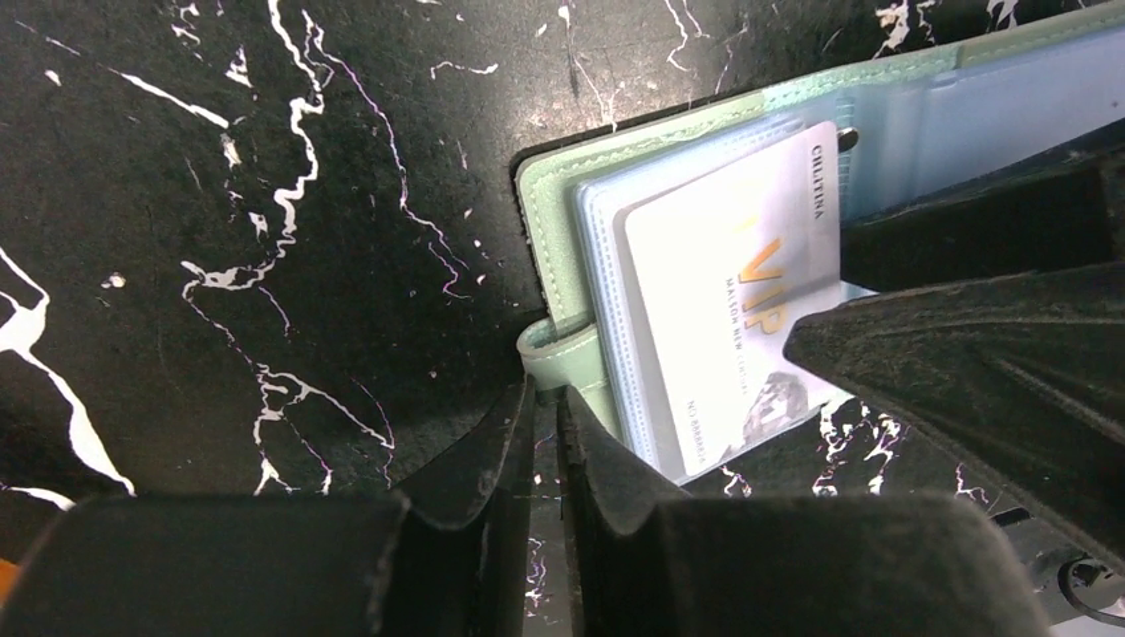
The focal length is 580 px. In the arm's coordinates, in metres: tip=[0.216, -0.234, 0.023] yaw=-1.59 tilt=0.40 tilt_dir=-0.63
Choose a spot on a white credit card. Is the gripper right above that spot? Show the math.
White credit card: at (736, 238)
Spot straight below the gripper: (542, 391)
Gap right in the picture ≈ 0.046 m
Gap up in the picture ≈ 0.040 m
Picture right, in the arm's axes = (cos(yaw), sin(yaw)) = (cos(-1.59), sin(-1.59)) = (-0.019, -1.000)
Picture up, in the arm's axes = (-sin(yaw), cos(yaw)) = (1.000, -0.019)
Move = gap right × picture right + gap up × picture up = 0.046 × (-0.019, -1.000) + 0.040 × (1.000, -0.019) = (0.039, -0.047) m
New position = tip + move = (0.216, -0.234) + (0.039, -0.047) = (0.255, -0.281) m
Length of the move = √(0.039² + (-0.047)²) = 0.061 m
Lined up (within 0.02 m)? 0.061 ≥ 0.02, so no
